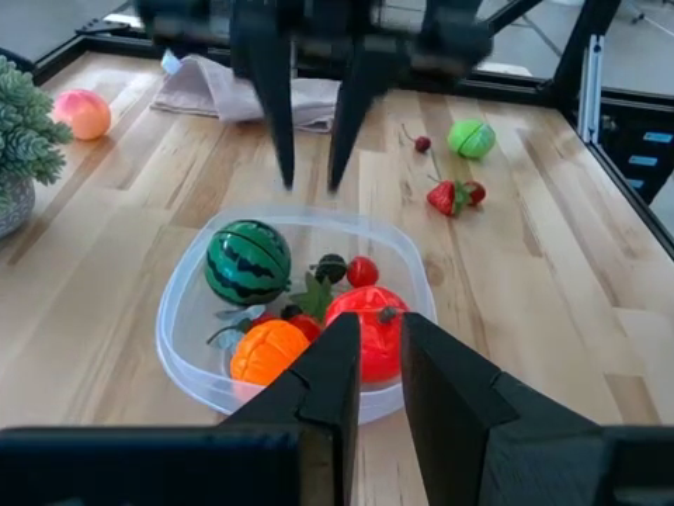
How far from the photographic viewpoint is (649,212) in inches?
19.64

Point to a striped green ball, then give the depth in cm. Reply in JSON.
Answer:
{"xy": [246, 263], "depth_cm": 31.4}

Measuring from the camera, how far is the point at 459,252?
16.73 inches

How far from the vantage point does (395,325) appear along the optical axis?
0.27m

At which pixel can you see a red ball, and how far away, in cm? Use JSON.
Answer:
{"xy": [371, 331], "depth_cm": 27.1}

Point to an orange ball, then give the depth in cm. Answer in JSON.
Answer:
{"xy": [266, 349], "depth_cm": 26.7}

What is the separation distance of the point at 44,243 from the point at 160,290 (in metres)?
0.12

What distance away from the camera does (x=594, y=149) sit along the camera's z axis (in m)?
0.62

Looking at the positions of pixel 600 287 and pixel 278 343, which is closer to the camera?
pixel 278 343

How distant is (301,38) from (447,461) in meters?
0.21

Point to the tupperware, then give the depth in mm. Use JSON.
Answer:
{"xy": [181, 316], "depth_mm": 324}

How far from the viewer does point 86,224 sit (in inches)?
15.89

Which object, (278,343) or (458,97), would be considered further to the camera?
(458,97)

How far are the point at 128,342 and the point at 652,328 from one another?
41.1 centimetres

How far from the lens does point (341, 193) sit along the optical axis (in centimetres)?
48.2

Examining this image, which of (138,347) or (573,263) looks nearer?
(138,347)

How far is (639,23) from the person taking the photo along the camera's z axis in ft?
13.39

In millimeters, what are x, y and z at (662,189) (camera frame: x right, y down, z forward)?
(575, -113, 786)

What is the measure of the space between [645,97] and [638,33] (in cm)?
406.2

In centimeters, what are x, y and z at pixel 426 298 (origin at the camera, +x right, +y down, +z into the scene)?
(7.0, 3.6, 35.6)

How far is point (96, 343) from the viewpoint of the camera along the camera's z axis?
1.022 ft
